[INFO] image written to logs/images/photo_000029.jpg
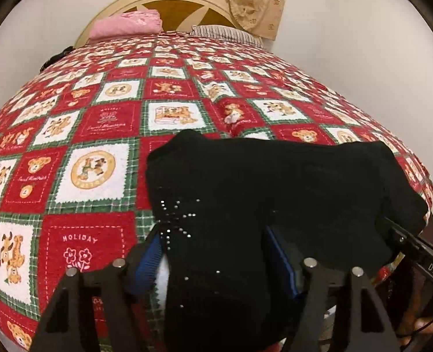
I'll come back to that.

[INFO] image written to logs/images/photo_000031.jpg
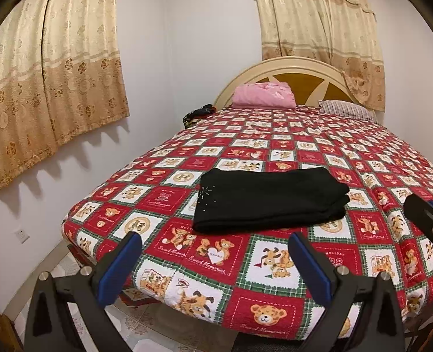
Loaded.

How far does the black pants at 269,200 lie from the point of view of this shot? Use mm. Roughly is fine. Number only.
298
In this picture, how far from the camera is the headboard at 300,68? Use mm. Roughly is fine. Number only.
1441
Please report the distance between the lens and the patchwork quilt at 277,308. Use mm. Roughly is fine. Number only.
161
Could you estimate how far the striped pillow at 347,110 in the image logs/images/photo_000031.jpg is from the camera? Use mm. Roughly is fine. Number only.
1207
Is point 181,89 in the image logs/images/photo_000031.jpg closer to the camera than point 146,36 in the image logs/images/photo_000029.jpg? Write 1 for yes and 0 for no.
0
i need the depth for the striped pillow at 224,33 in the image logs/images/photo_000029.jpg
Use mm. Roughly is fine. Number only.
1116
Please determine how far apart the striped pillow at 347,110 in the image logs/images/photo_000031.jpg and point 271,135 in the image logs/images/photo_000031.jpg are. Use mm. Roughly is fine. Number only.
1156
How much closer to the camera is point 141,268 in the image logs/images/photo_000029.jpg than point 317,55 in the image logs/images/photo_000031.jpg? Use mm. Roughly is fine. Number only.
1282
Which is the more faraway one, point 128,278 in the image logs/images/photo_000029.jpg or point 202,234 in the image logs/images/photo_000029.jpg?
point 202,234 in the image logs/images/photo_000029.jpg
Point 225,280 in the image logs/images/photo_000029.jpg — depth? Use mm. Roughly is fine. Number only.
90
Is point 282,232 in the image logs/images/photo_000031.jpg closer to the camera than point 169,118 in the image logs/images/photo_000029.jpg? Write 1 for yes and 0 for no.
0
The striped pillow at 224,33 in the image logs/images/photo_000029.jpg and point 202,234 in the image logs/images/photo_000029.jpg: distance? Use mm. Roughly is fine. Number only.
1579
